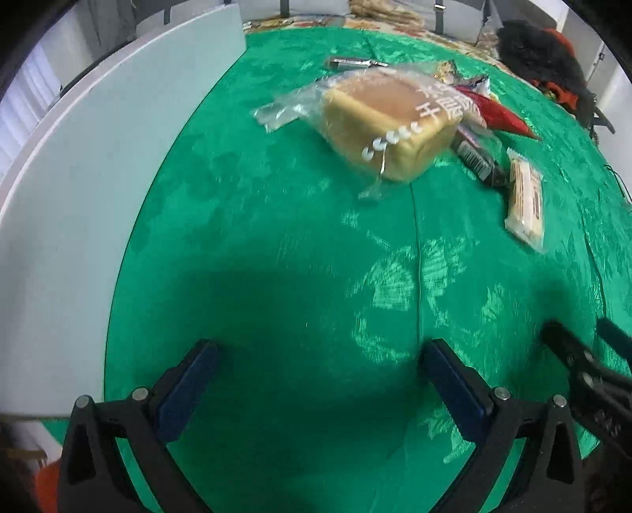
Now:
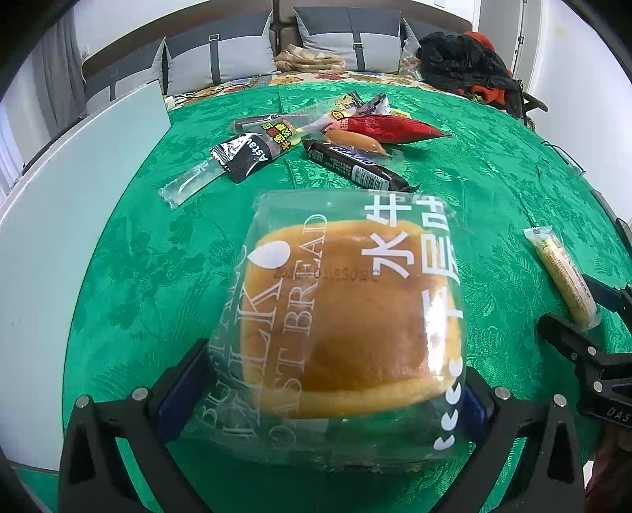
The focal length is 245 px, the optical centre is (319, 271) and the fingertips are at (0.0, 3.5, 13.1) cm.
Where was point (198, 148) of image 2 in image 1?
[287, 75]
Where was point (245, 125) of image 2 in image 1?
[342, 64]
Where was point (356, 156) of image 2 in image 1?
[466, 133]
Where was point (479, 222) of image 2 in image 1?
[549, 225]
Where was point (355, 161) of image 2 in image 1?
[464, 137]
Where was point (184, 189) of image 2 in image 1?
[282, 115]
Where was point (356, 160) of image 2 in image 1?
[465, 136]
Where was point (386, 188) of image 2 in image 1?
[486, 172]
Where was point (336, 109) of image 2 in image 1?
[437, 73]
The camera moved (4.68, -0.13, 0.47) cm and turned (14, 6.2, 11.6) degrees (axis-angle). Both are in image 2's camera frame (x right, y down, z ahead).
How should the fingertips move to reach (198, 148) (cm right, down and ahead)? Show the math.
In image 1: (287, 75)
Lens distortion: too large to triangulate
Depth by eye ≈ 24.1 cm
Right of the camera ≈ -14.6 cm
Down from the camera ≈ -14.9 cm
From the fingertips = (right, down, depth) − fingertips = (-14.6, -14.9, 24.1) − (0.0, 3.5, 13.1) = (-14.6, -18.4, 11.0) cm
Between the fingers? no
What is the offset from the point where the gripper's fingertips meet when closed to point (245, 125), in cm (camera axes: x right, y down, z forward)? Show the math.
In image 1: (342, 64)
Lens distortion: too large to triangulate
Depth by eye ≈ 24.6 cm
Right of the camera ≈ -8.8 cm
Down from the camera ≈ -17.6 cm
From the fingertips = (right, down, depth) − fingertips = (-8.8, -17.6, 24.6) − (0.0, 3.5, 13.1) = (-8.8, -21.1, 11.5) cm
Between the fingers? no
